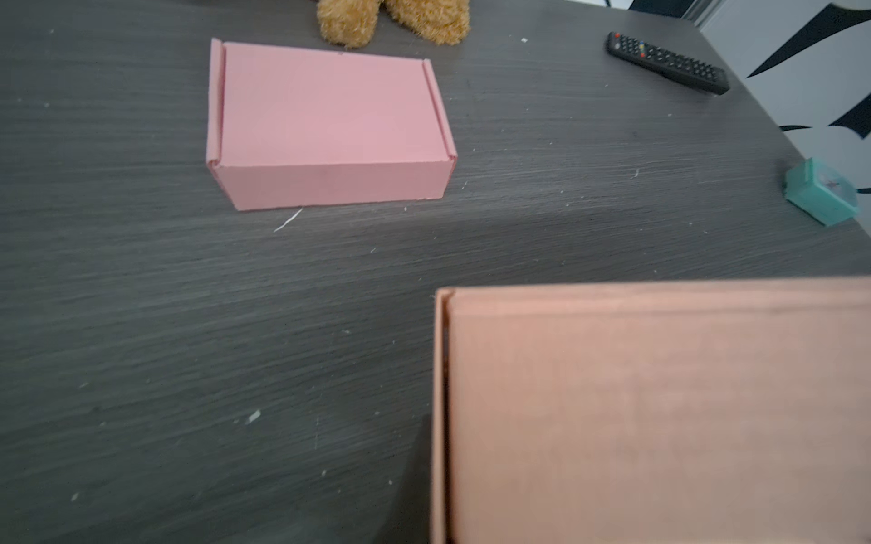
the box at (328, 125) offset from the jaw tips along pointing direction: 16 centimetres
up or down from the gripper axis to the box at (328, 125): up
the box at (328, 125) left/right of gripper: left
